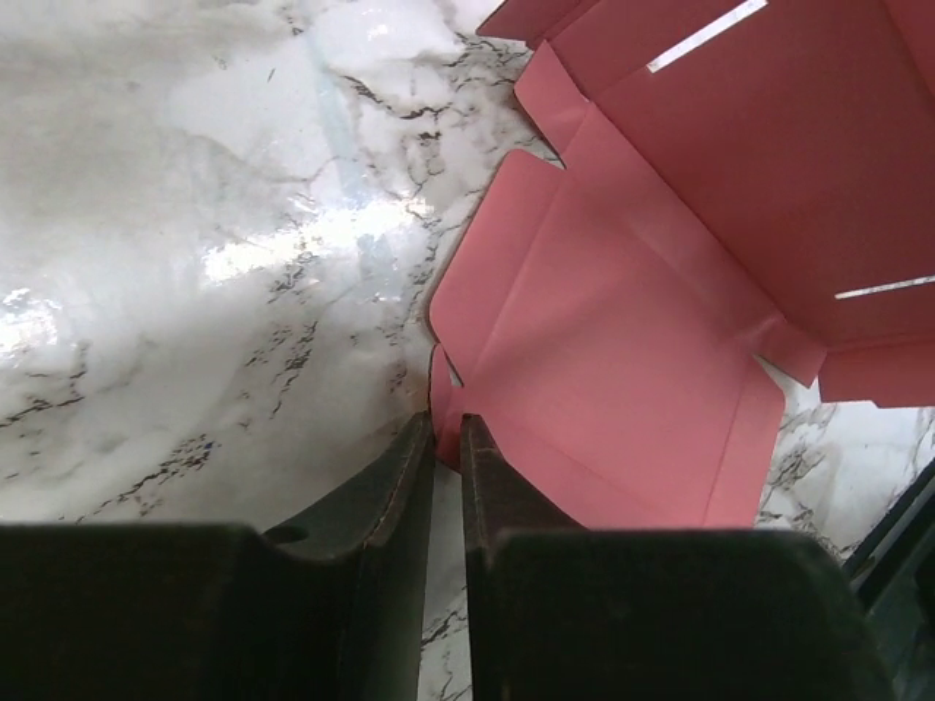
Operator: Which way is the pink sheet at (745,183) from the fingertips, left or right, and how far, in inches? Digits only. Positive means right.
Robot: 3.9
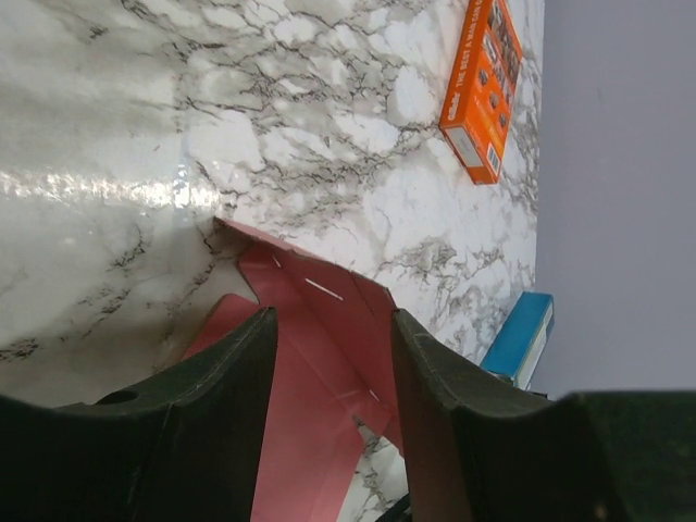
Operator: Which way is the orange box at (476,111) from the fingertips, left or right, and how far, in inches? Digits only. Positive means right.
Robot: 4.7
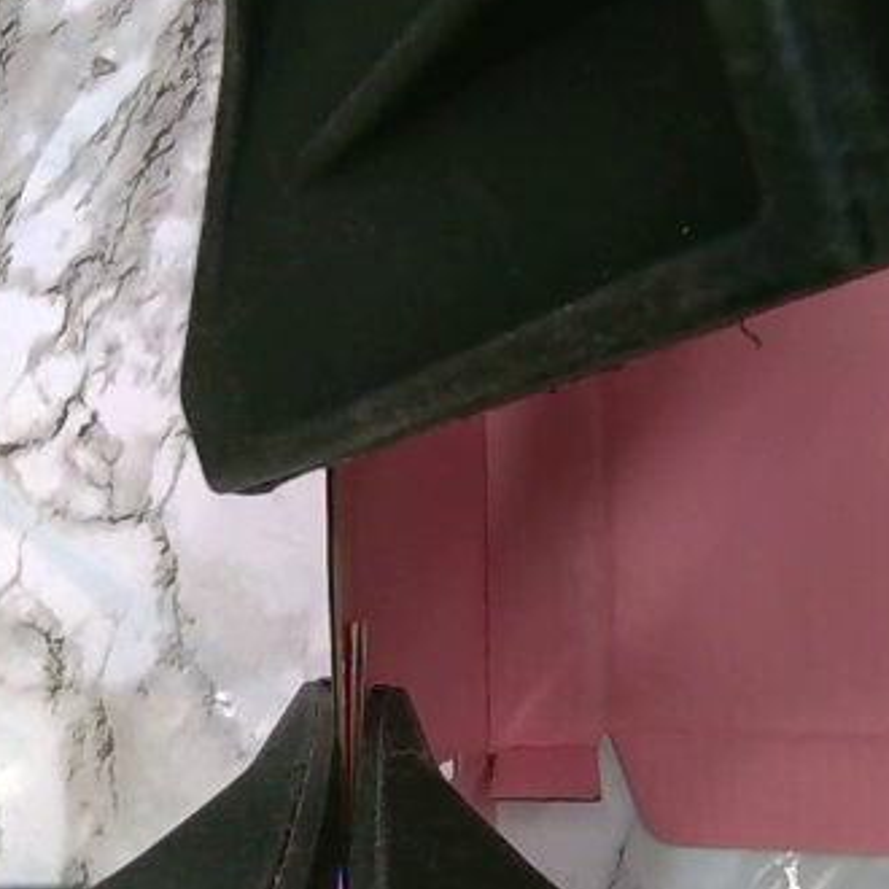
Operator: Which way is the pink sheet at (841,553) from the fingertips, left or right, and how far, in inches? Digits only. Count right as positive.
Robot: 3.6
